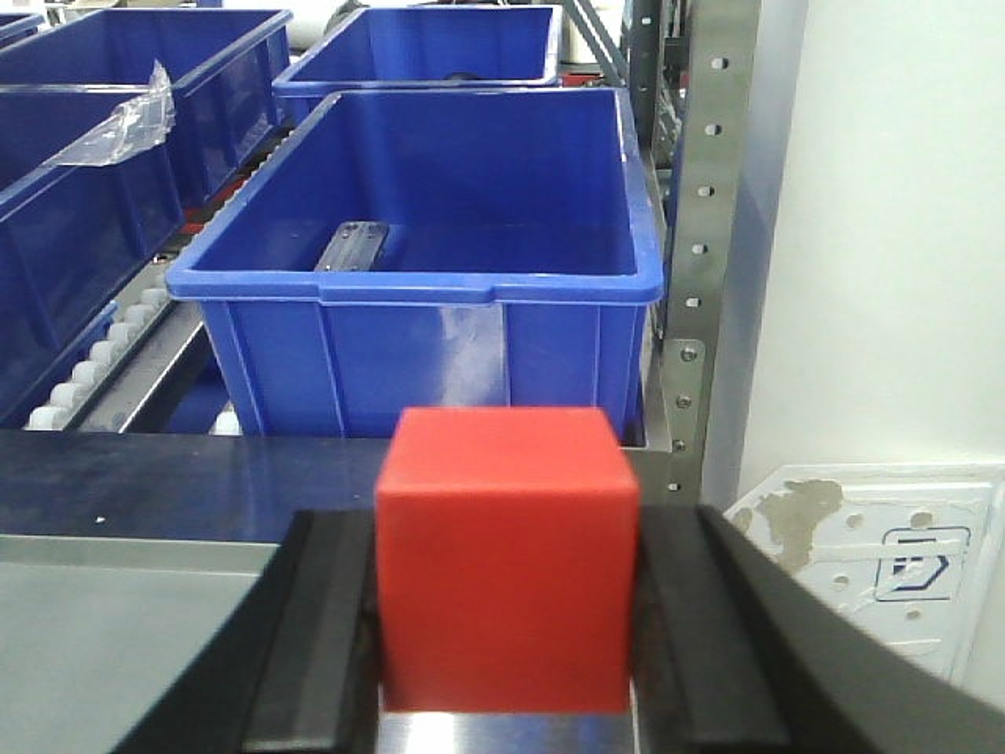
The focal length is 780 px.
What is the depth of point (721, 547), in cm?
9.7
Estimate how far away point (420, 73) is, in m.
1.300
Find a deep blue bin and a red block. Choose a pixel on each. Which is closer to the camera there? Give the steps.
Deep blue bin: pixel (385, 47), depth ≈ 128.8 cm
Red block: pixel (507, 506), depth ≈ 9.2 cm
Compare the depths: 9.2 < 128.8
Answer: red block
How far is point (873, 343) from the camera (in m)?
0.748
